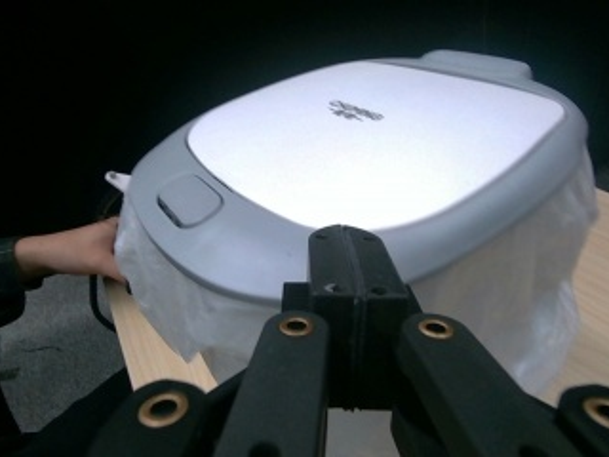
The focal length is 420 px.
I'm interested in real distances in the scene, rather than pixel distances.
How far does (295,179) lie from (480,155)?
0.075 meters

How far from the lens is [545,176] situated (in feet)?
0.514

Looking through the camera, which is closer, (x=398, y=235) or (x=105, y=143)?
(x=398, y=235)

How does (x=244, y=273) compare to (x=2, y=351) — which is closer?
(x=244, y=273)

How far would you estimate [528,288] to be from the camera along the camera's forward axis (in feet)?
0.606

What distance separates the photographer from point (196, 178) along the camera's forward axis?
0.612 ft

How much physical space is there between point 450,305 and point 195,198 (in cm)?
11.0

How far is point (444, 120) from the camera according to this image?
19.3 centimetres

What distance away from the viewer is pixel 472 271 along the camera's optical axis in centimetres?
15.0

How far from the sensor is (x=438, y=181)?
157 mm

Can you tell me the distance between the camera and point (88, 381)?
124.0 cm

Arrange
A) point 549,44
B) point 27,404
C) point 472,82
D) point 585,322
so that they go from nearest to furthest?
point 472,82, point 585,322, point 27,404, point 549,44

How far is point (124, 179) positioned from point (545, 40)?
4.578 ft

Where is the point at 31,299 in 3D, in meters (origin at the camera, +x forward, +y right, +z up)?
(1.556, -1.042, -0.272)

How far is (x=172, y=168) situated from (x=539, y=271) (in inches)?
6.90

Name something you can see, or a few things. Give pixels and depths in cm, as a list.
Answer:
- cooker (354, 162): 17.6 cm

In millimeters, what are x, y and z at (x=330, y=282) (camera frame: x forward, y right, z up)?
(83, 5, -11)

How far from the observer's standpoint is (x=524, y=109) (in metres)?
0.191
